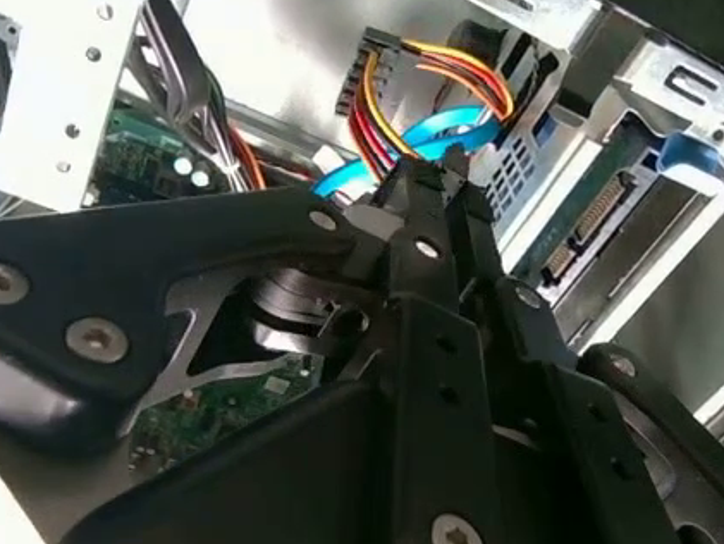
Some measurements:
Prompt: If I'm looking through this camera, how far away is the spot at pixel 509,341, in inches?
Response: 4.4 in

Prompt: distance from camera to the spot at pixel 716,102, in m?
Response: 0.149 m

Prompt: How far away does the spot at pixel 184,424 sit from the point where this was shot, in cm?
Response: 43.3 cm

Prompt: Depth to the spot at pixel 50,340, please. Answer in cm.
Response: 7.0 cm

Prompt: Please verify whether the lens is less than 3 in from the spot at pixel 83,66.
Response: No

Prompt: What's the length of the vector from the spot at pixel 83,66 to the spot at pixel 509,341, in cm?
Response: 10.9 cm

